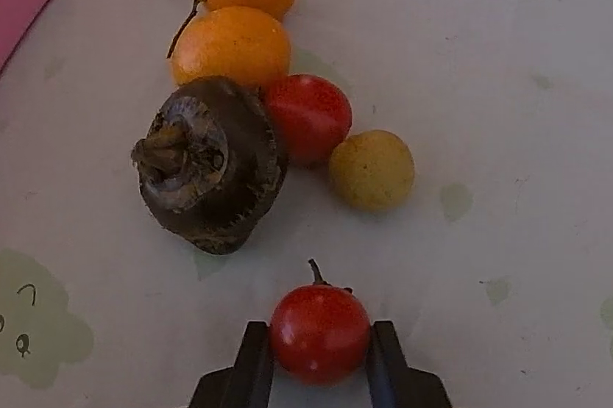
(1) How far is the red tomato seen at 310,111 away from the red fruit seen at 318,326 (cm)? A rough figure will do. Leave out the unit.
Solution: 6
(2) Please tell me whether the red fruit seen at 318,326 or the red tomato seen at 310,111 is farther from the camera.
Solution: red tomato
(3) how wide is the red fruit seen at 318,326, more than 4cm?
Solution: Nope
